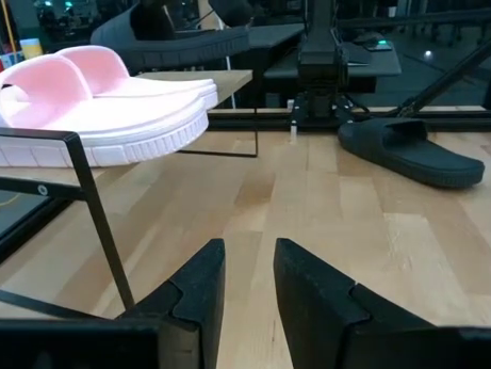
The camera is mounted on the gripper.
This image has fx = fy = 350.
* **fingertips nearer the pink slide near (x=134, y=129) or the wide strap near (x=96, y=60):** The pink slide.
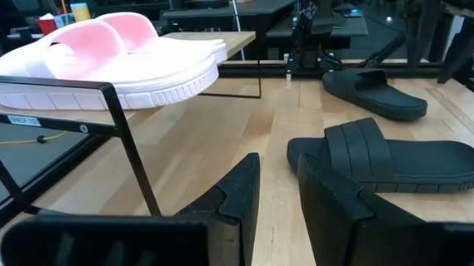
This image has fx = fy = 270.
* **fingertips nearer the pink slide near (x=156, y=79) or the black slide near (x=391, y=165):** The pink slide.
